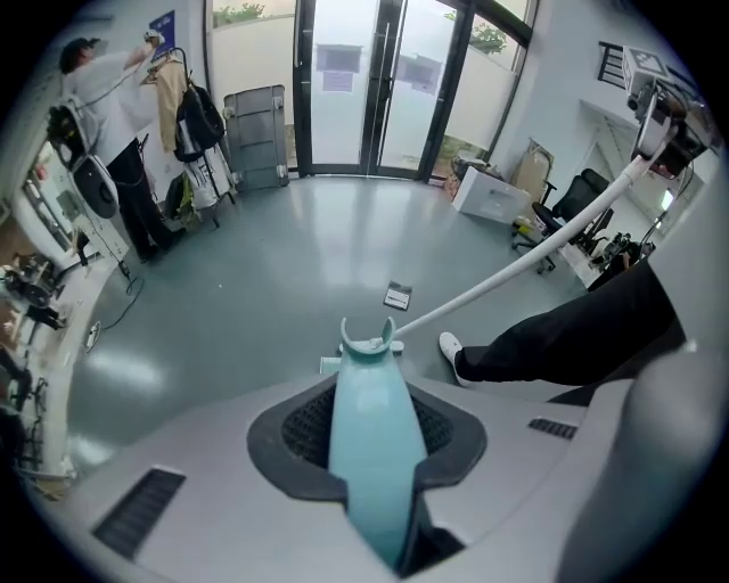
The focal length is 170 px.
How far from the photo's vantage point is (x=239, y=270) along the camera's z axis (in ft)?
3.188

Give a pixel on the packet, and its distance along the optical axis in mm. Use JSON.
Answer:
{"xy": [396, 297], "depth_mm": 1001}

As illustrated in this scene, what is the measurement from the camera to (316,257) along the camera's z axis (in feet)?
3.633

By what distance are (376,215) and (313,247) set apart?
692 millimetres

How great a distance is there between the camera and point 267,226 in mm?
1256

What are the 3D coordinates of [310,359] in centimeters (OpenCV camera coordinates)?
(-24.9, 31.2, 74.2)

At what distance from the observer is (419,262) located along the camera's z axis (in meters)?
1.206

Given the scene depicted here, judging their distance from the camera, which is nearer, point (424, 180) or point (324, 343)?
point (324, 343)

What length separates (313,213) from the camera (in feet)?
4.641

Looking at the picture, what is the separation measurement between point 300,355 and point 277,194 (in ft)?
5.608

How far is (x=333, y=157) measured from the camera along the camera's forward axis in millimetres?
1826

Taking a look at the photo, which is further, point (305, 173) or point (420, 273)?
point (305, 173)

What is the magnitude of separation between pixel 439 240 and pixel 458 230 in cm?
39.5

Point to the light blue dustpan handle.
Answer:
(370, 438)

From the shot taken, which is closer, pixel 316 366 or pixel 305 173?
pixel 316 366

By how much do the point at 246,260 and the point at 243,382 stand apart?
0.780 metres

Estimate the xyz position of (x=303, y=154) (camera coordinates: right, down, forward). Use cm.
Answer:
(-73.3, -164.8, 168.5)

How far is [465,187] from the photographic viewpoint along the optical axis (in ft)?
5.629

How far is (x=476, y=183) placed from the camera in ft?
5.230
